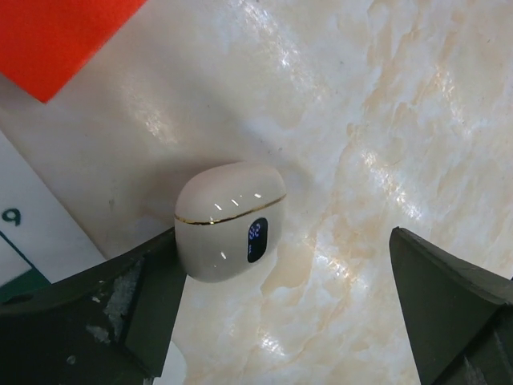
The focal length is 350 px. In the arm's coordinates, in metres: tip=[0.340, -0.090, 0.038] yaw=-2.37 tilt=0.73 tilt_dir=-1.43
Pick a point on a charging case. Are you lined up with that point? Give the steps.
Charging case: pixel (228, 216)
Where the gripper would land, going straight down: (281, 232)
Offset right in the image ≈ -0.029 m
Offset up in the image ≈ 0.018 m
Image right, in the arm's axes = (cos(yaw), sin(yaw)) = (cos(-2.37), sin(-2.37)) = (-0.717, -0.697)
Image up, in the arm's axes = (-sin(yaw), cos(yaw)) = (0.697, -0.717)
Move = offset right · image right + offset up · image up = -0.029 · (-0.717, -0.697) + 0.018 · (0.697, -0.717) = (0.033, 0.007) m
Goal = tip + move = (0.340, -0.090) + (0.033, 0.007) = (0.373, -0.083) m
Length of the move = √(0.033² + 0.007²) = 0.034 m
Lined up (within 0.02 m)? 0.034 ≥ 0.02, so no
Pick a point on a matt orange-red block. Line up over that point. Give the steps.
Matt orange-red block: pixel (38, 38)
Where the gripper would land, going straight down: (281, 232)
Offset right in the image ≈ -0.076 m
Offset up in the image ≈ 0.074 m
Image right, in the arm's axes = (cos(yaw), sin(yaw)) = (cos(-2.37), sin(-2.37)) = (-0.717, -0.697)
Image up, in the arm's axes = (-sin(yaw), cos(yaw)) = (0.697, -0.717)
Move = offset right · image right + offset up · image up = -0.076 · (-0.717, -0.697) + 0.074 · (0.697, -0.717) = (0.106, 0.000) m
Goal = tip + move = (0.340, -0.090) + (0.106, 0.000) = (0.446, -0.090) m
Length of the move = √(0.106² + 0.000²) = 0.106 m
Lined up already (within 0.02 m)? 0.106 ≥ 0.02, so no
